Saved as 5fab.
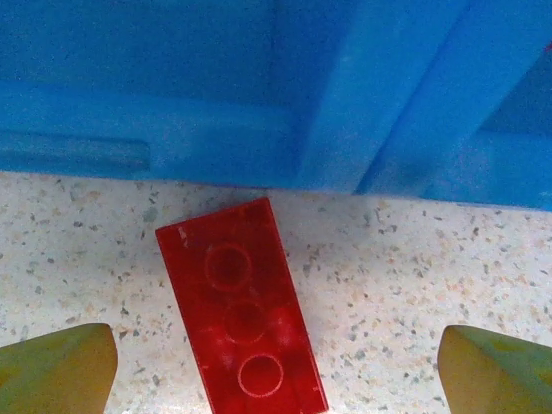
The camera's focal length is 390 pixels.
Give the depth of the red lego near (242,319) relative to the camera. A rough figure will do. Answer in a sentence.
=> The range from the camera to the red lego near (242,319) is 11cm.
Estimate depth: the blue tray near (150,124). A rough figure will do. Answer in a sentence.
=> Relative to the camera, the blue tray near (150,124) sits at a depth of 7cm.
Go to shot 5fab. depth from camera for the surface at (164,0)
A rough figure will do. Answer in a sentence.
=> The distance between the camera and the surface at (164,0) comes out to 12cm.
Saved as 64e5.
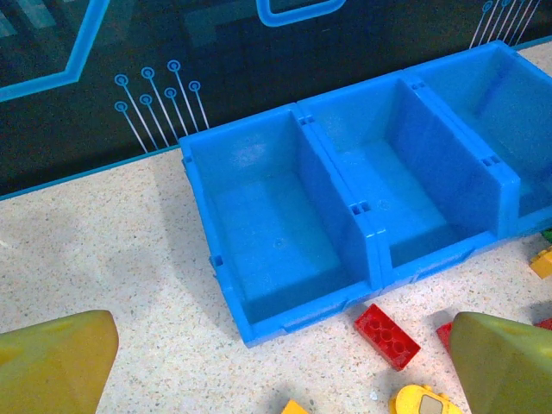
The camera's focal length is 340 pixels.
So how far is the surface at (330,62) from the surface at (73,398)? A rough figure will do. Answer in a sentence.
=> distance from the surface at (330,62) to the surface at (73,398) is roughly 56cm
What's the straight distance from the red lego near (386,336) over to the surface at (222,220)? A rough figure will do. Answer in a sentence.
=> The actual distance between the red lego near (386,336) and the surface at (222,220) is close to 25cm.
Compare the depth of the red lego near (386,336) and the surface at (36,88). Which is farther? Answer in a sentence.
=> In terms of distance to the camera, between the red lego near (386,336) and the surface at (36,88) the larger belongs to the surface at (36,88).
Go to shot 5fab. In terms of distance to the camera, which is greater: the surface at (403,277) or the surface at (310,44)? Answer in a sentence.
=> When the surface at (403,277) and the surface at (310,44) are compared by camera distance, the farther is the surface at (403,277).
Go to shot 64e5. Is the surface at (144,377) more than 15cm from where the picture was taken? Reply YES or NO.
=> YES
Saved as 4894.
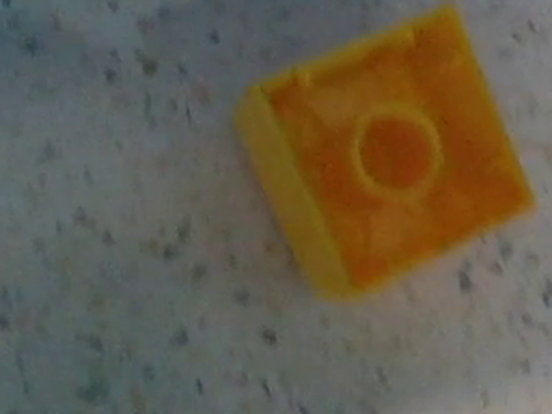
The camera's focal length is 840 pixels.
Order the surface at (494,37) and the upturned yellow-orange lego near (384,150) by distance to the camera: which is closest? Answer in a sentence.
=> Depth-wise, of the surface at (494,37) and the upturned yellow-orange lego near (384,150), the nearer is the upturned yellow-orange lego near (384,150).
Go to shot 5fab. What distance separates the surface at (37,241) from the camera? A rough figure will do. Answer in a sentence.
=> The surface at (37,241) appears at a camera distance of 12cm.
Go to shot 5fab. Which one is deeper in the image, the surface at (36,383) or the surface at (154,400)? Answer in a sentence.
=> As for the surface at (154,400) and the surface at (36,383), the farther away is the surface at (154,400).
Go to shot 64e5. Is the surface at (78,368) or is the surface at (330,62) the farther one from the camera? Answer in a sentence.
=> Between the surface at (78,368) and the surface at (330,62), the more distant from the lens is the surface at (330,62).
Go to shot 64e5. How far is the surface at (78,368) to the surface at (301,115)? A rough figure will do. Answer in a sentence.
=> The surface at (78,368) and the surface at (301,115) sit about 37cm from each other.
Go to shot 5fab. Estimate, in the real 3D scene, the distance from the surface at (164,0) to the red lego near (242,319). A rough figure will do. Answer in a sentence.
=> distance from the surface at (164,0) to the red lego near (242,319) is roughly 10cm
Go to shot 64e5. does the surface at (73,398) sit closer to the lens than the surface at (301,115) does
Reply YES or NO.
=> YES
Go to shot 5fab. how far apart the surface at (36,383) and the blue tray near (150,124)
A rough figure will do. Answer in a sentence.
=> The segment joining the surface at (36,383) and the blue tray near (150,124) has a length of 5cm.
